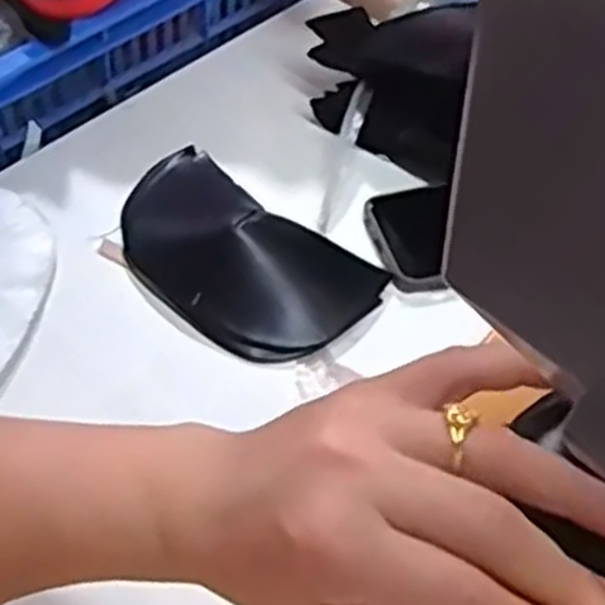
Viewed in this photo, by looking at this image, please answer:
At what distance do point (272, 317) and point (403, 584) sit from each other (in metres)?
0.292

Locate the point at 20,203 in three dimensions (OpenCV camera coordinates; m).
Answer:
(-0.178, -0.063, 0.572)

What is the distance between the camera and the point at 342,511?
24.2cm

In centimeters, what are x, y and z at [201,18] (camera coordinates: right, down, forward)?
(-7.7, -21.7, 69.6)

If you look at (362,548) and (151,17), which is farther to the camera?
(151,17)

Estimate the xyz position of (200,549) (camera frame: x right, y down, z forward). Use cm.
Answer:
(-3.1, 7.5, 28.3)

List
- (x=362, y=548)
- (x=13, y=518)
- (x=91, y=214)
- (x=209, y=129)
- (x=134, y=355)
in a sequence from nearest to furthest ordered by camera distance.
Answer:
1. (x=362, y=548)
2. (x=13, y=518)
3. (x=134, y=355)
4. (x=91, y=214)
5. (x=209, y=129)

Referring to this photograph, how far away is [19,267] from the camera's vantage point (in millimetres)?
540

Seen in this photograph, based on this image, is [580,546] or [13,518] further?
[13,518]

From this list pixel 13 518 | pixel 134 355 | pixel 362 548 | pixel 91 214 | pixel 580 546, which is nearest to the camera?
pixel 362 548

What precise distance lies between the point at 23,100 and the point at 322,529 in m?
0.467

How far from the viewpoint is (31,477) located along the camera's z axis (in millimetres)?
327

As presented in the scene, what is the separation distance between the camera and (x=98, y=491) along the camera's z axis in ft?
1.041

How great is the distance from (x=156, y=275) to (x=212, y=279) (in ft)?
0.132

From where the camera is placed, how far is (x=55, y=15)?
1.996ft

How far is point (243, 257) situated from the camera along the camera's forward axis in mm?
525

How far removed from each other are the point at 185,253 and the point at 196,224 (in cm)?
1.9

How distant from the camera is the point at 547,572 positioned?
25.1 cm

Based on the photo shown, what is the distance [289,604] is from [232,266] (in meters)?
0.278

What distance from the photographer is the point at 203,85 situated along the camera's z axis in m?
0.660

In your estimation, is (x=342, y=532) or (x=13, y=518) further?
(x=13, y=518)

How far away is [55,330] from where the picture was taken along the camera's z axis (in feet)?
1.718
